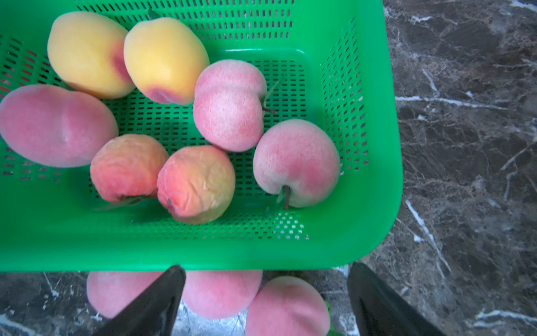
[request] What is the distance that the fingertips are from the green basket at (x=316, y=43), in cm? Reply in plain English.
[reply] I estimate 24.2cm.
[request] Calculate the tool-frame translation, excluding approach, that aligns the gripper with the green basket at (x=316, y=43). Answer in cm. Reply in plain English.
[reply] You'd move 5.7cm right and 11.1cm up.
